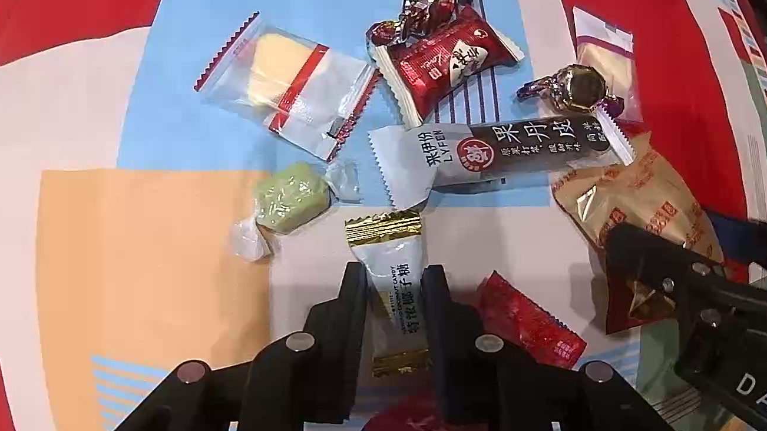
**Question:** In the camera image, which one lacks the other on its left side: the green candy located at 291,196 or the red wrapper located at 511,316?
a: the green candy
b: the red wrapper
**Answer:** a

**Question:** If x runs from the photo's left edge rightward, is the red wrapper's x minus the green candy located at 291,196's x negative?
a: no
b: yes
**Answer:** a

